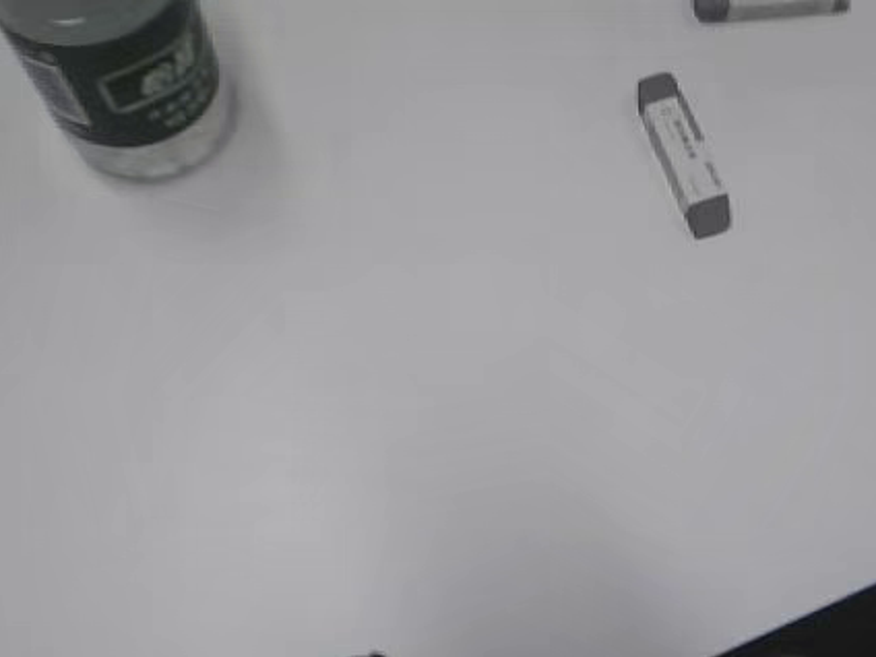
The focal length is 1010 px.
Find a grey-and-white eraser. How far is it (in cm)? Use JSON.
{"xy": [662, 104], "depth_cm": 38.5}
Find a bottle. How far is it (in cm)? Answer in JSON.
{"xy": [124, 71], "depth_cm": 30.9}
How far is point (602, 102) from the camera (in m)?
0.394
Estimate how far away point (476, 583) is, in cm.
33.8
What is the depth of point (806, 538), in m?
0.352
